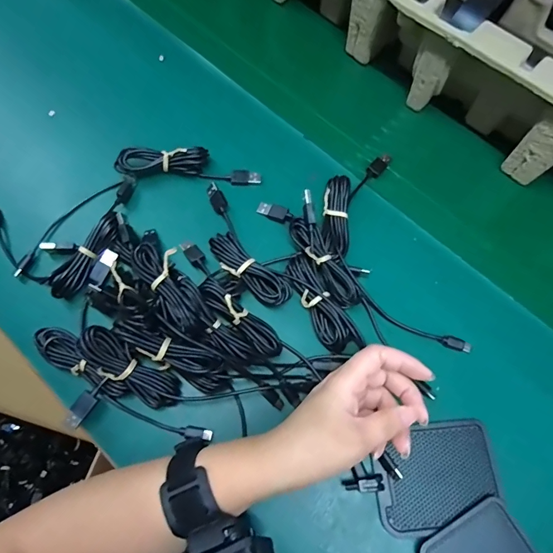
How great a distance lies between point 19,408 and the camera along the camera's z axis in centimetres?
77.0

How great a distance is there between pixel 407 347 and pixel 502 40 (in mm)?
277

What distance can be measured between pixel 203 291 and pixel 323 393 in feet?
0.417

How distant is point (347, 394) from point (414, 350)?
122 millimetres

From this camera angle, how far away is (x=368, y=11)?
0.423 m

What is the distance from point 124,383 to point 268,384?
12.1 cm

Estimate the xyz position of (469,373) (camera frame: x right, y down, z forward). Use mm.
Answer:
(170, 86, 361)

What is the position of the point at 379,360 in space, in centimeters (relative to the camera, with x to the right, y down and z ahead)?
(7.5, 6.2, 29.7)

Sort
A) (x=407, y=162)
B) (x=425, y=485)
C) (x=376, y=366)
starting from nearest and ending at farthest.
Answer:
(x=376, y=366) → (x=425, y=485) → (x=407, y=162)

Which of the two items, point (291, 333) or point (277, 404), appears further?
point (291, 333)

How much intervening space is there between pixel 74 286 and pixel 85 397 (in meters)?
0.103

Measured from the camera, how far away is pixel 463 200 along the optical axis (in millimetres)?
450

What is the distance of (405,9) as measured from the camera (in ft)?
1.207

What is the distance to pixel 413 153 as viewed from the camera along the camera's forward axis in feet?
1.481

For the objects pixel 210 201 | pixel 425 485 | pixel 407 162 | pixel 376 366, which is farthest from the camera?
pixel 407 162

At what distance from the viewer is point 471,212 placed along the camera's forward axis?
1.490 ft

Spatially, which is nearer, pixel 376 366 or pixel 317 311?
pixel 376 366

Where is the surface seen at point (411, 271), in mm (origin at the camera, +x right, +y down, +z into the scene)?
(129, -5, 390)

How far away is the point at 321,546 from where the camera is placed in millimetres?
315

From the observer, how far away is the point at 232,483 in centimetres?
26.1

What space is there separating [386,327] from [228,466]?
18.6 centimetres

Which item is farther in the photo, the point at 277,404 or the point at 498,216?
the point at 498,216

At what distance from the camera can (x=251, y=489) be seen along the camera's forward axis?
0.261m
